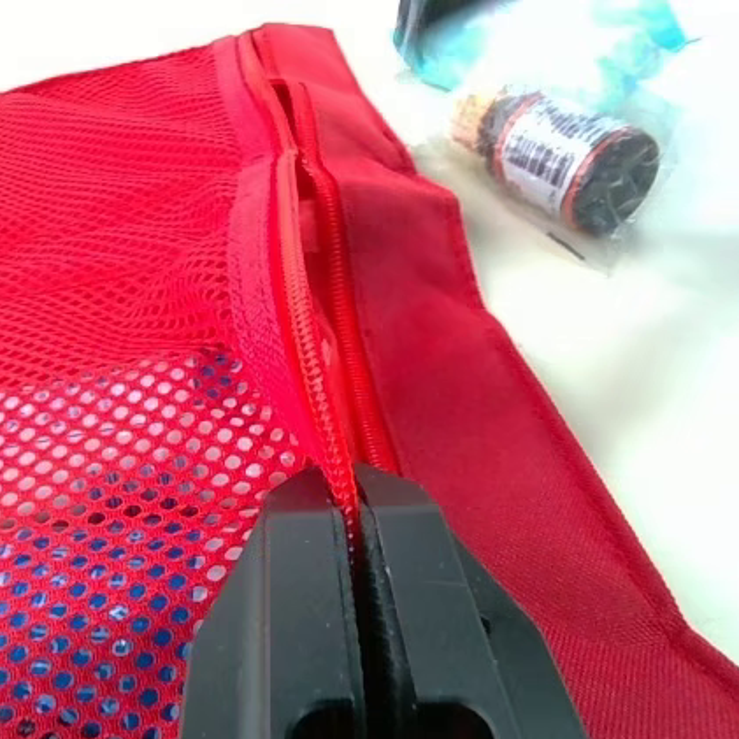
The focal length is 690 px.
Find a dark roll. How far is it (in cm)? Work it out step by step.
Location: (567, 155)
Endpoints: (514, 205), (584, 113)
Size in the image = sqrt((584 - 514)^2 + (205 - 113)^2) = 116 px
Physical size ≈ 2.9 cm
Distance from the camera = focal length * physical size / size in the image = 690 * 2.9 / 116 = 17.2 cm
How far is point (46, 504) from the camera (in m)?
0.120
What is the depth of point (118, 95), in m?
0.243
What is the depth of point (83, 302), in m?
0.163
